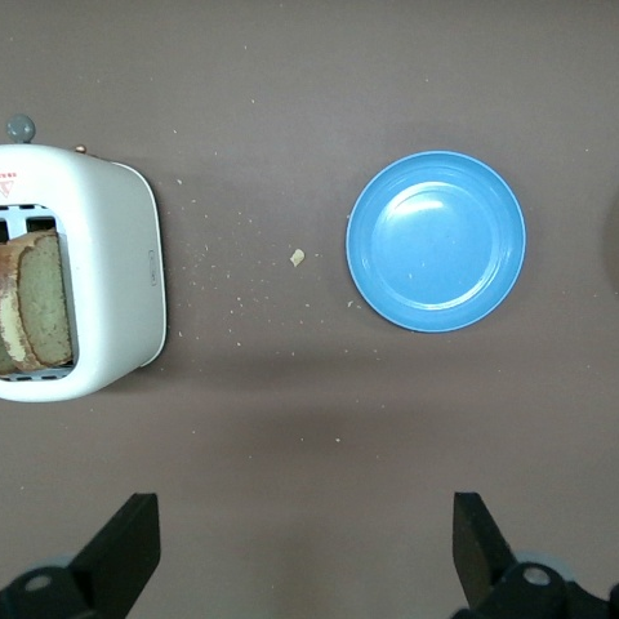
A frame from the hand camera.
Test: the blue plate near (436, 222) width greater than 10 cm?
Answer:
Yes
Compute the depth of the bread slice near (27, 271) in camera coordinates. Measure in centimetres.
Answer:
37.3 cm
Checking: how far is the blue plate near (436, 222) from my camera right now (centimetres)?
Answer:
56.0 cm
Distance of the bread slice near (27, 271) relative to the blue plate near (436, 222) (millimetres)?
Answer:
397 mm
